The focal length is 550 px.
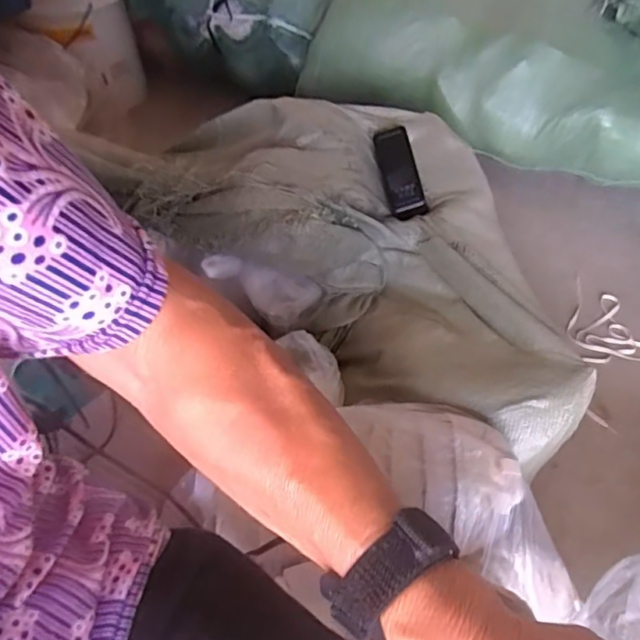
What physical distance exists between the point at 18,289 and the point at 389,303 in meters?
0.613

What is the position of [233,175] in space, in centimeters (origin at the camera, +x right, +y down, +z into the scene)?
(-9.3, -17.0, 76.2)

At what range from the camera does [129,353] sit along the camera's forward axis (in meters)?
0.253

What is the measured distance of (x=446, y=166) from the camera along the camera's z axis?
883mm

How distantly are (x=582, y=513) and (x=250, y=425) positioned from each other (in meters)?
0.662

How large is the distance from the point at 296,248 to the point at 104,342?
56.6 cm

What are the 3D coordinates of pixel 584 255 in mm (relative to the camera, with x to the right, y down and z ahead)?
(553, -134, 1095)

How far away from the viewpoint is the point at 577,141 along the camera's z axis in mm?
1141

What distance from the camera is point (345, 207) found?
0.794 m

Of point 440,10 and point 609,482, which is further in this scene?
point 440,10

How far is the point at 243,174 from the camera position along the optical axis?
764mm

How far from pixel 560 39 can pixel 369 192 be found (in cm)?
74.5

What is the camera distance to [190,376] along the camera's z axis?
0.782 feet

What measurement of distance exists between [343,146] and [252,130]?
142 millimetres

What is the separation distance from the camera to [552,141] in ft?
3.820

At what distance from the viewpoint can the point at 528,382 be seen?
2.010 feet

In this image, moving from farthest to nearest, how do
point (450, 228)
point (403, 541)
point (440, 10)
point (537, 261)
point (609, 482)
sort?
point (440, 10), point (537, 261), point (450, 228), point (609, 482), point (403, 541)

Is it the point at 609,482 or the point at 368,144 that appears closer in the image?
the point at 609,482

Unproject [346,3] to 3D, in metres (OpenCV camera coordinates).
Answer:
(0.085, -0.675, 1.355)

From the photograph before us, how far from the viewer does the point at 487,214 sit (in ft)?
2.753

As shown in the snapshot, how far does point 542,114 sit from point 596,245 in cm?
28.8

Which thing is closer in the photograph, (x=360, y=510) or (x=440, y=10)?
(x=360, y=510)

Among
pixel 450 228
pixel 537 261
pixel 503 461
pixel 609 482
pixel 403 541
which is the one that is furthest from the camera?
pixel 537 261
